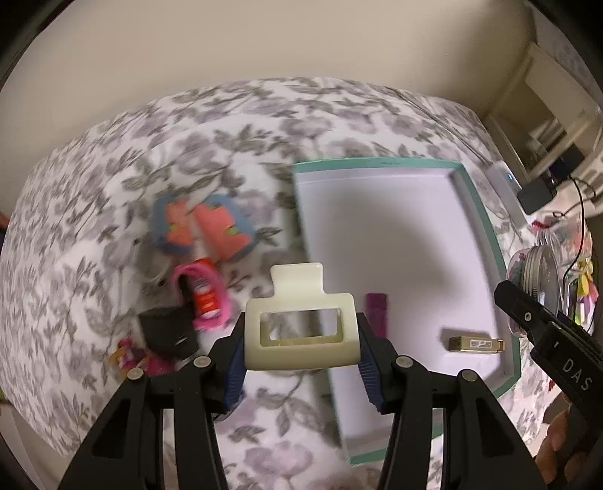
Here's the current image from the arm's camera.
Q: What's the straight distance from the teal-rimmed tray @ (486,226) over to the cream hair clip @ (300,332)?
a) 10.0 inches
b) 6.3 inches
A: a
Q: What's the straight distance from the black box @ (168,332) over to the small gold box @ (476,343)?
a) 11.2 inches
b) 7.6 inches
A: a
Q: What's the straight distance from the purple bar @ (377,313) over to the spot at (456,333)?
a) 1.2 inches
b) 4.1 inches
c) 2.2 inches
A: b
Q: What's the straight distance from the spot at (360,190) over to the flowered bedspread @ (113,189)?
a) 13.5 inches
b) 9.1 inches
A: a
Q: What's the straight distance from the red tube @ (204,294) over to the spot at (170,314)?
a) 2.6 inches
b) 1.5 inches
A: b
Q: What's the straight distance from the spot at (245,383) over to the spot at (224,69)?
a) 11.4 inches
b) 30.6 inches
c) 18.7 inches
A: c
